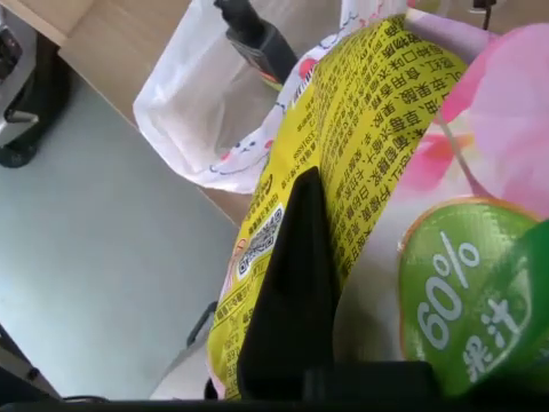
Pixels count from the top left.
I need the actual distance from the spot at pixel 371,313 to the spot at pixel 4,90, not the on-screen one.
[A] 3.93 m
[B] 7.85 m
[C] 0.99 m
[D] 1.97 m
[D] 1.97 m
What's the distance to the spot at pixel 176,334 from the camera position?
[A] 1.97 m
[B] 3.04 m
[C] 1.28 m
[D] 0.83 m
[C] 1.28 m
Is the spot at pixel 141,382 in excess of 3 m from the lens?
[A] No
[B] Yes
[A] No
